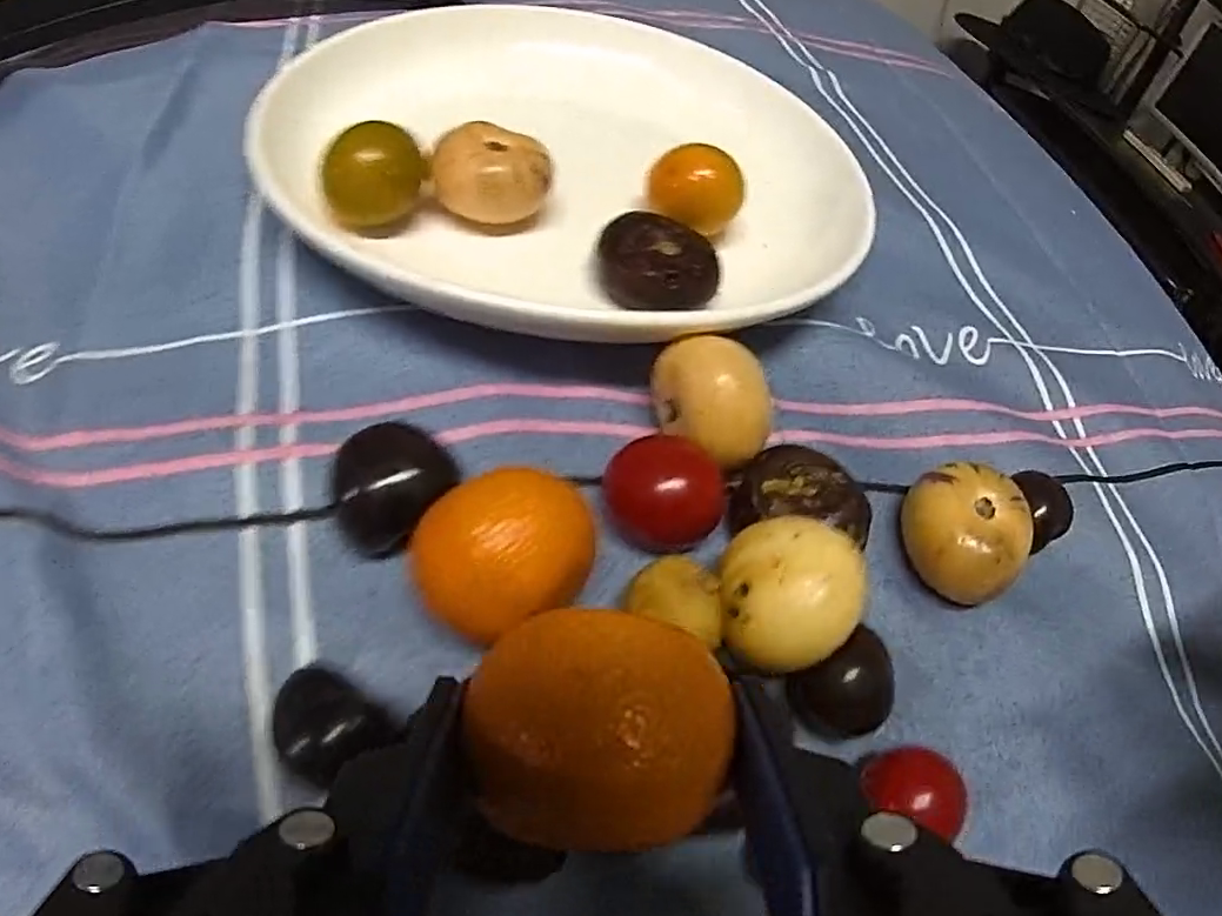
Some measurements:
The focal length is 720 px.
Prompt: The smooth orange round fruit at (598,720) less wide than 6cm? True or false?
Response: true

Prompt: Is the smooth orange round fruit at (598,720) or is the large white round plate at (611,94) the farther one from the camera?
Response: large white round plate

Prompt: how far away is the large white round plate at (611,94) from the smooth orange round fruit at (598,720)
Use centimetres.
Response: 32.2

